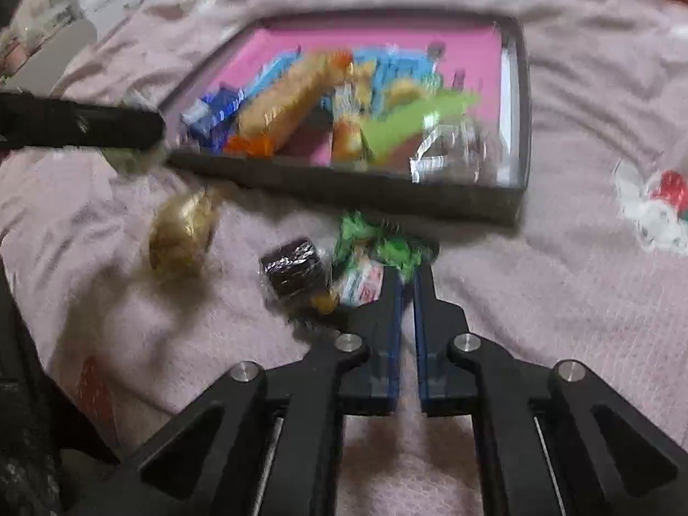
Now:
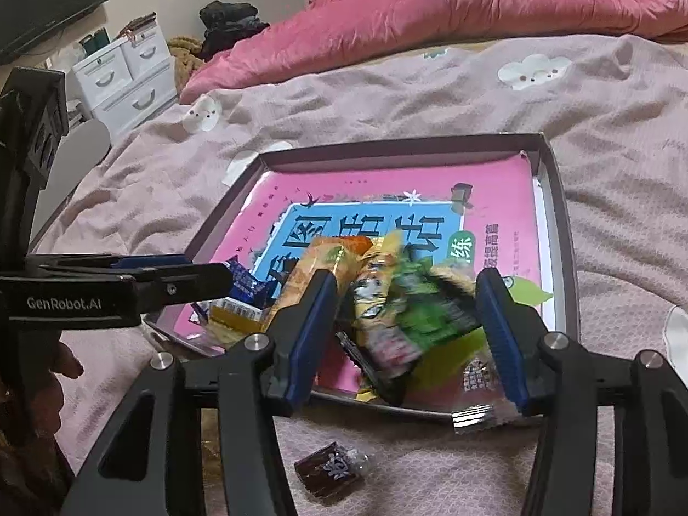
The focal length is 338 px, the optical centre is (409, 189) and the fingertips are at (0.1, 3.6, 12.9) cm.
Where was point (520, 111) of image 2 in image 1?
[500, 1]
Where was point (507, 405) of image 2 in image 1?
[461, 162]
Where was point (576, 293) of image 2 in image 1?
[531, 125]
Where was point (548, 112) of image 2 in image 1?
[524, 5]
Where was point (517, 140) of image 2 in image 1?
[492, 18]
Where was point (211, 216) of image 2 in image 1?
[203, 64]
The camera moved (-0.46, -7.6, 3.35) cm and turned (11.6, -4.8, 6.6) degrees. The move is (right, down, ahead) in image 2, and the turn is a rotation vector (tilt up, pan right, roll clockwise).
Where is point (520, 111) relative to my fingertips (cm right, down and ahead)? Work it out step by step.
Same point in image 1: (500, 1)
Lens distortion: too large to triangulate
Depth ~ 32.1 cm
Right of the camera ~ 11.2 cm
Down from the camera ~ -7.9 cm
Offset = (right, down, depth) - fingertips = (11.2, -7.9, 32.1) - (0.1, 3.6, 12.9) = (11.1, -11.5, 19.2) cm
Between the fingers? no
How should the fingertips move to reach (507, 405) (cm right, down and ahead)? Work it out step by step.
Same point in image 1: (461, 162)
Lens distortion: too large to triangulate
Depth ~ 11.7 cm
Right of the camera ~ 4.2 cm
Down from the camera ~ 9.1 cm
Offset = (right, down, depth) - fingertips = (4.2, 9.1, 11.7) - (0.1, 3.6, 12.9) = (4.1, 5.5, -1.2) cm
Between the fingers? no
